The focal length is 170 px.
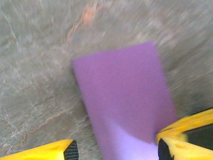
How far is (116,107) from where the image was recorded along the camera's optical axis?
0.517ft

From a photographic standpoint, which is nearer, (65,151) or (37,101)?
(65,151)

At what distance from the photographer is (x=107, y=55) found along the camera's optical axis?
0.158 metres

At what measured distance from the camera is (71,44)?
0.151 meters

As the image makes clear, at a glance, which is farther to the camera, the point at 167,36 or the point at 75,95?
the point at 167,36

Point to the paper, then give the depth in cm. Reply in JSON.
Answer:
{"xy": [124, 91], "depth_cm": 16.1}

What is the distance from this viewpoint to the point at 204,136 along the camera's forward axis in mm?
121

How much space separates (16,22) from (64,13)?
39 millimetres

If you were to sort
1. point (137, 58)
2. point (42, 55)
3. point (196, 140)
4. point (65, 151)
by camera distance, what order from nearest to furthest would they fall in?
point (65, 151) → point (196, 140) → point (42, 55) → point (137, 58)

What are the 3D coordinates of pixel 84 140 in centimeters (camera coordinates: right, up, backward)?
(-1.9, -5.3, -14.9)

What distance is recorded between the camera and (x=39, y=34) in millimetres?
144

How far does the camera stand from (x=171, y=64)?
0.576 ft

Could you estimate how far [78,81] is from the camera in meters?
0.151

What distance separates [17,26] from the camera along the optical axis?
0.461 feet

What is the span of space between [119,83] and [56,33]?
70mm

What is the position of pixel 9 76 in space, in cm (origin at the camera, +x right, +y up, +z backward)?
(-7.6, 0.3, -13.7)

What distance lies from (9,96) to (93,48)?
79 mm
